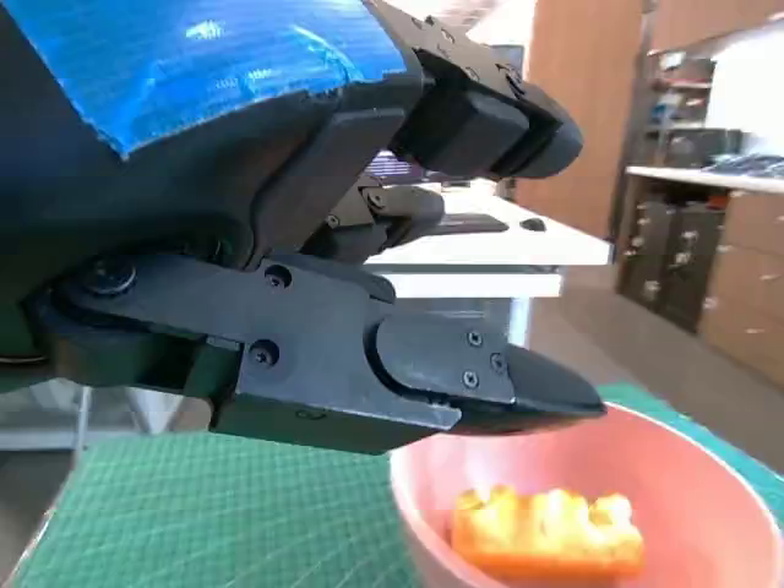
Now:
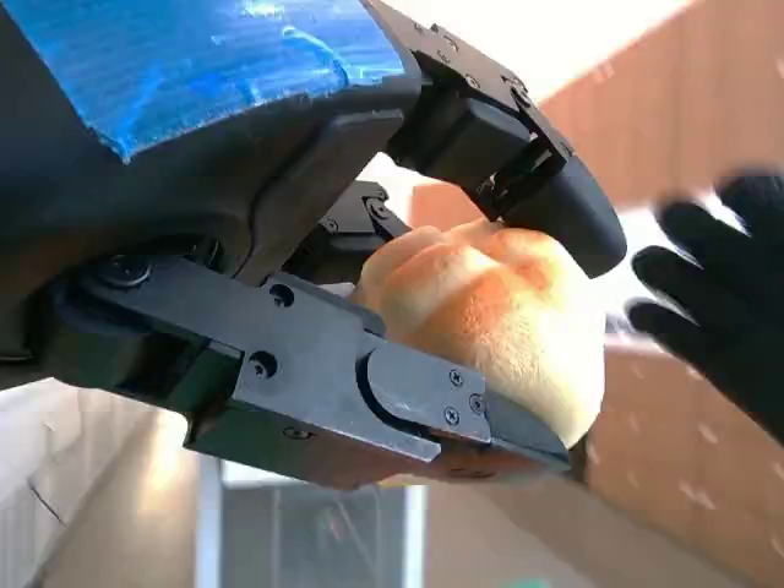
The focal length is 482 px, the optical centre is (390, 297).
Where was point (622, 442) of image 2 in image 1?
[748, 294]
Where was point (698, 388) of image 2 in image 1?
out of view
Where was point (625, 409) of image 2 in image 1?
[759, 260]
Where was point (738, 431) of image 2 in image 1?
out of view
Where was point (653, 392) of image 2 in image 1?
out of view
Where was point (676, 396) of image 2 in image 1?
out of view
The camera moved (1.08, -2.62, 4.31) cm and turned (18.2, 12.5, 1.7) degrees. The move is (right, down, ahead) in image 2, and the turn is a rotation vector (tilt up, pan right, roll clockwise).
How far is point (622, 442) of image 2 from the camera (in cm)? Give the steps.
Match in image 1: (748, 294)
Lens distortion: small
Without the rotation = (748, 294) rotated by (-18.2, -12.5, -1.7) degrees = (618, 435)
Shift in y = 435 − 442 = -7 px, too small to triangulate
Depth by eye ≈ 195.3 cm
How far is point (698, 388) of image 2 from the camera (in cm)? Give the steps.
Match in image 1: out of view, so can't triangulate
Depth by eye ≈ 167.8 cm
